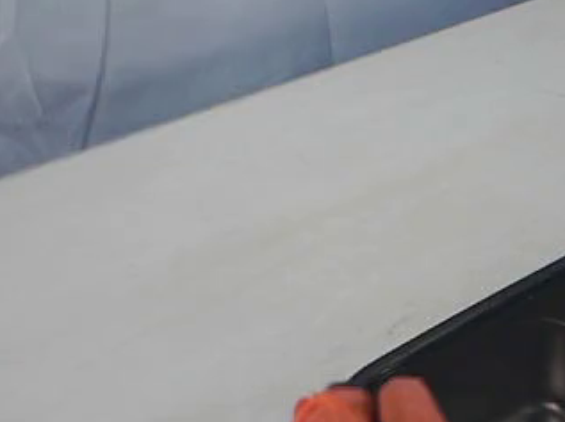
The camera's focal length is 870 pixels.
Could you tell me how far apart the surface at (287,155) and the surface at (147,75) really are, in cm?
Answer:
14.7 cm
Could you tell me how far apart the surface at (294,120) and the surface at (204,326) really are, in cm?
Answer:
20.8 cm
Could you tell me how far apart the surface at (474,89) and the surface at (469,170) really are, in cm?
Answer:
10.4 cm
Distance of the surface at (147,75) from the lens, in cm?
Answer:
67.4 cm
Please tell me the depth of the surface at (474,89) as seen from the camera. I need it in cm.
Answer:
63.4 cm
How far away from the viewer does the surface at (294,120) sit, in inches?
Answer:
24.8 in
